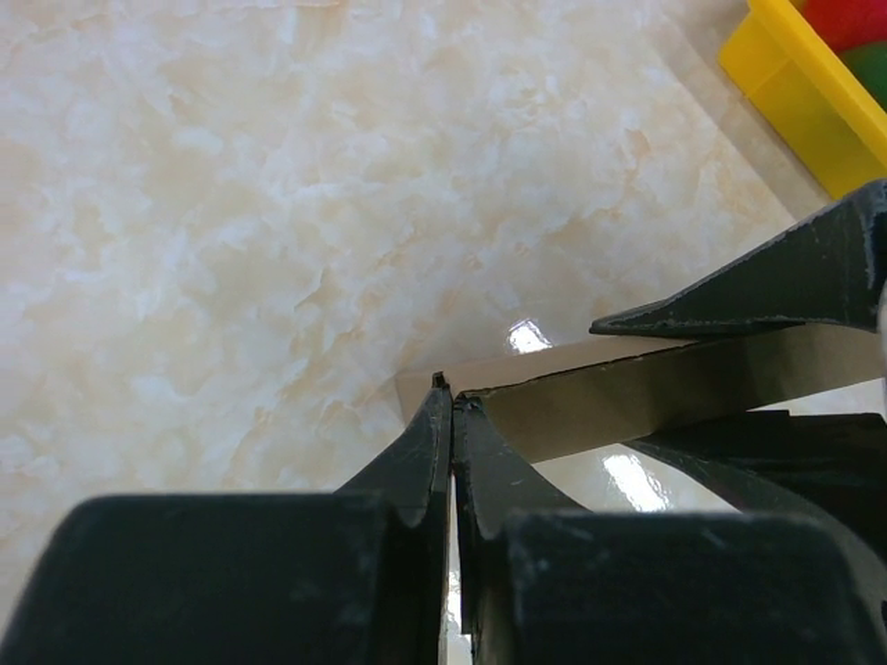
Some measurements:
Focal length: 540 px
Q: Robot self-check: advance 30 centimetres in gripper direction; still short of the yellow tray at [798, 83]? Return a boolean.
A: false
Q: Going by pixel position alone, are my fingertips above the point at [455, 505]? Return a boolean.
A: true
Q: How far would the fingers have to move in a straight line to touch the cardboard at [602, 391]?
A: 4.2 centimetres
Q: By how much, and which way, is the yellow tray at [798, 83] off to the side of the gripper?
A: 20.1 centimetres to the right
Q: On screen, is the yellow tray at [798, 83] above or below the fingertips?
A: above
